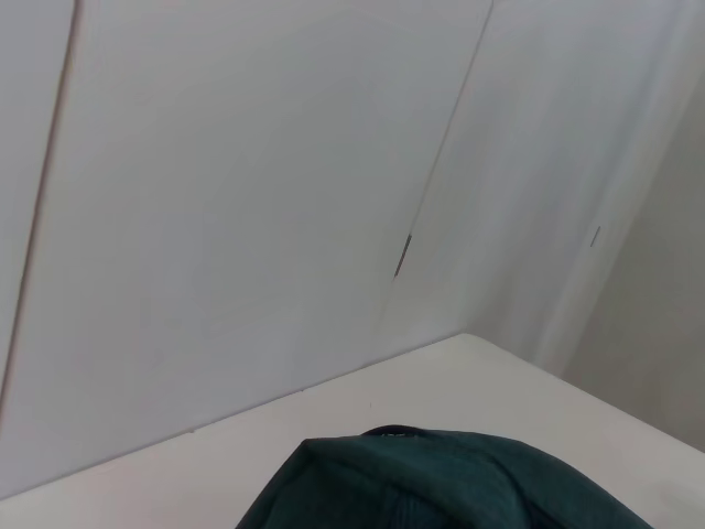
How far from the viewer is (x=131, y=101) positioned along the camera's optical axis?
1.083 feet

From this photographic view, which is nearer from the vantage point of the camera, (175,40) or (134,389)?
(175,40)

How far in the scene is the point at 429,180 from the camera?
0.62 metres

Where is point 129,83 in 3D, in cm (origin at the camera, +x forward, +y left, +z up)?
(32.4, 10.3, 8.9)

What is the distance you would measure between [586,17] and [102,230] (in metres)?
0.63

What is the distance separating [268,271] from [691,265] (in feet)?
4.61

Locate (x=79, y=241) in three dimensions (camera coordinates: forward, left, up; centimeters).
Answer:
(34.1, 13.4, 1.3)

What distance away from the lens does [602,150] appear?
3.471 ft

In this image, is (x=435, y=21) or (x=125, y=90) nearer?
(x=125, y=90)

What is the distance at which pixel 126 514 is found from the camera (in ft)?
1.31

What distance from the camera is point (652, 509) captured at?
2.025 feet

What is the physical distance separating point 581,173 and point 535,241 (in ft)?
0.44

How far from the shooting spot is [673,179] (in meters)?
1.58

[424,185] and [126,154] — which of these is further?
[424,185]

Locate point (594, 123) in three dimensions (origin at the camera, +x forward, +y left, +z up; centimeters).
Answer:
(96.1, -35.4, 20.4)

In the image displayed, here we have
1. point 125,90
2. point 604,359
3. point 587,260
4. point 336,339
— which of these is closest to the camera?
point 125,90

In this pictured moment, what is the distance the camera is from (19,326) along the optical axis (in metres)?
0.34

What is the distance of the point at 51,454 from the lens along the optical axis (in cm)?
39.1

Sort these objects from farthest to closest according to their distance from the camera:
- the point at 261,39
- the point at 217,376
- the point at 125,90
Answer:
the point at 217,376
the point at 261,39
the point at 125,90

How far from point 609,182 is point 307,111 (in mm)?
902

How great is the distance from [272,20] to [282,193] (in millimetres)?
116

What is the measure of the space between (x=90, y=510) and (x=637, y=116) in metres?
1.06

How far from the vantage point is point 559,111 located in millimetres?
822
